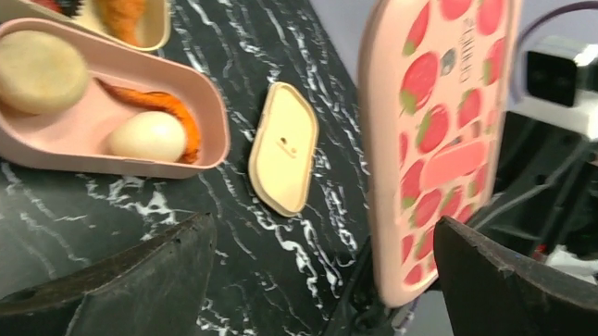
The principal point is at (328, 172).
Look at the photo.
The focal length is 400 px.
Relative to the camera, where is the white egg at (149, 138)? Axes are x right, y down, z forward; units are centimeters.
(-14.4, -2.7, 32.0)

